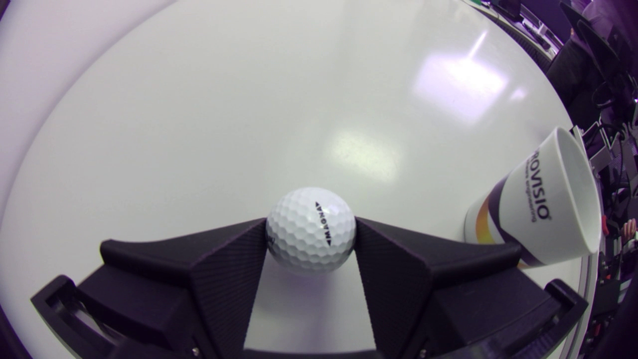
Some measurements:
What's the actual width across the white dimpled golf ball? No need to be exact.
Answer: about 0.05 m
Work out how far the white dimpled golf ball is from the camera's viewpoint. No need to be exact.
Answer: about 0.11 m
